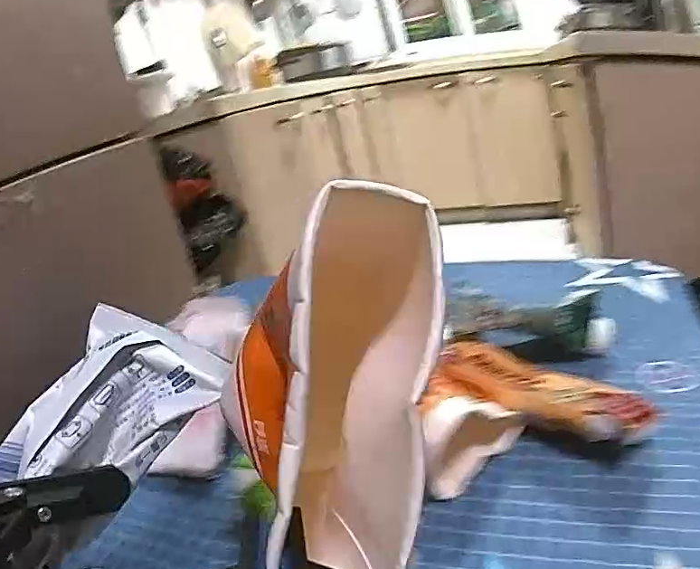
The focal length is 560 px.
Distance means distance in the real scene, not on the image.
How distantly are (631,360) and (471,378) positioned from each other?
14.9 centimetres

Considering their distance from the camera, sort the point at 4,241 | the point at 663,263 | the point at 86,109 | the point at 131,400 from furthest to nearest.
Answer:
the point at 663,263
the point at 86,109
the point at 4,241
the point at 131,400

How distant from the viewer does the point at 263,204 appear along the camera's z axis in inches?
55.14

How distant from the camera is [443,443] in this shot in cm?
29.0

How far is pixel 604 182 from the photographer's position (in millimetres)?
1077

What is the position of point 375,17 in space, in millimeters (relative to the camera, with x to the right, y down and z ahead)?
(182, -1496, 2845)

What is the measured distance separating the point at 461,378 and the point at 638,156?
2.964 ft

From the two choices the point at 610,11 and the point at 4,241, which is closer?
the point at 4,241

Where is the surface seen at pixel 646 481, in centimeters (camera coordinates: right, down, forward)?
(17.9, 10.5, 27.9)

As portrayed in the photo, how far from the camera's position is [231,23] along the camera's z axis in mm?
2408

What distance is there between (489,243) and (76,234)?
1.924m

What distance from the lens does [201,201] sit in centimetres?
129.7

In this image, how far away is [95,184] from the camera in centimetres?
75.5

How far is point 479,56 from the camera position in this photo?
2.433 m

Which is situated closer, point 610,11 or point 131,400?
point 131,400

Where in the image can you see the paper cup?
[349,385]

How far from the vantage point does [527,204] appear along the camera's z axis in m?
2.605

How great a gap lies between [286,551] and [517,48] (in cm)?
289.1
